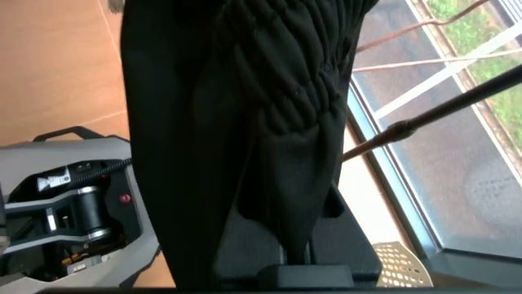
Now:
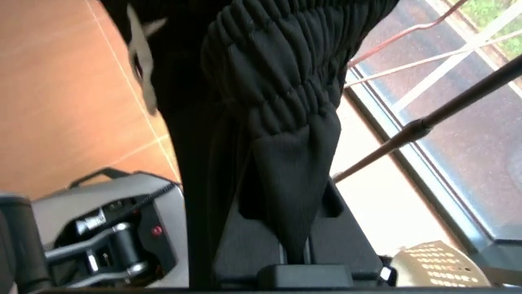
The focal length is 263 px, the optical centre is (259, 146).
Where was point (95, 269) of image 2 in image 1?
[53, 229]
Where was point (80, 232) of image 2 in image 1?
[41, 189]
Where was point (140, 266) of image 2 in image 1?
[102, 232]
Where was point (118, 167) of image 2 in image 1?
[91, 128]
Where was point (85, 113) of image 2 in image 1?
[61, 66]
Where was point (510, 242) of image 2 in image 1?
[456, 251]
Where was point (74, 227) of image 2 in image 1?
[35, 183]
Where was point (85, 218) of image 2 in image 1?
[48, 176]
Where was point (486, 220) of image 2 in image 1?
[439, 229]
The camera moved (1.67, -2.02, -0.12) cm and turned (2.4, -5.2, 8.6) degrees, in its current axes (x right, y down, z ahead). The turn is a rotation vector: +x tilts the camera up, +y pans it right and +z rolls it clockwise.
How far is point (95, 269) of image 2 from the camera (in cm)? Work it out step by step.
Same point in image 1: (53, 229)
Lens distortion: small
Without the rotation = (53, 229) rotated by (-2.4, 5.2, -8.6) degrees = (101, 263)
Disparity in x = 101 - 95 = 6 px, too small to triangulate
Estimated depth: about 80.1 cm
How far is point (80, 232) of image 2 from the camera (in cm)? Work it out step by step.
Same point in image 1: (41, 189)
Lens distortion: small
Without the rotation = (41, 189) rotated by (-2.4, 5.2, -8.6) degrees = (86, 226)
Disparity in x = 86 - 80 = 6 px, too small to triangulate
Estimated depth: about 90.2 cm
